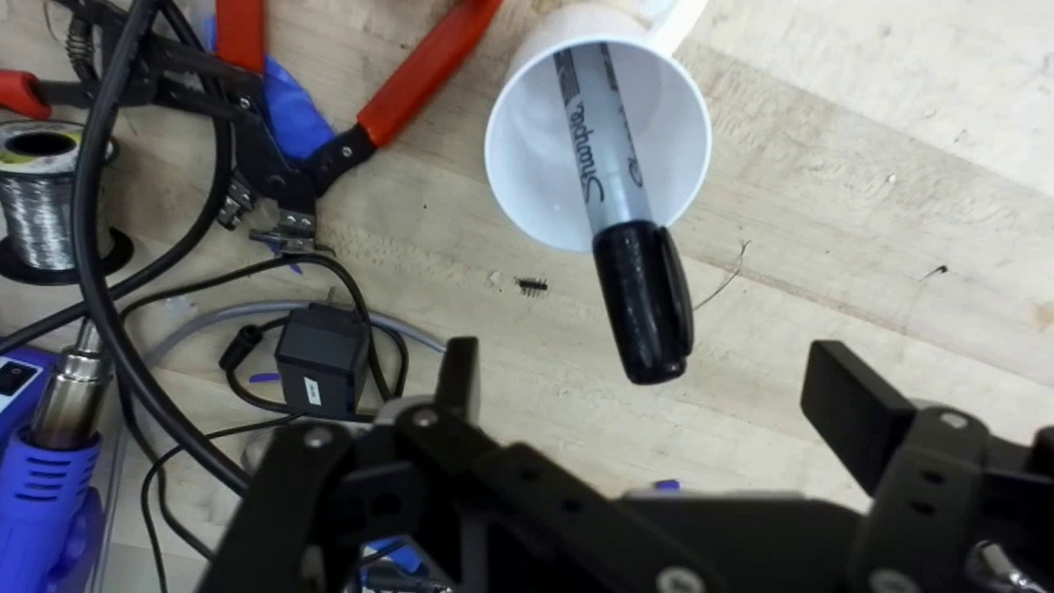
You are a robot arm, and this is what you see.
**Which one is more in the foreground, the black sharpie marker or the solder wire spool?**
black sharpie marker

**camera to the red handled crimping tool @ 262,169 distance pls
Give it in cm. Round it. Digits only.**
27

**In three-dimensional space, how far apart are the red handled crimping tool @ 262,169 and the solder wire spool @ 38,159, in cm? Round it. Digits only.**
8

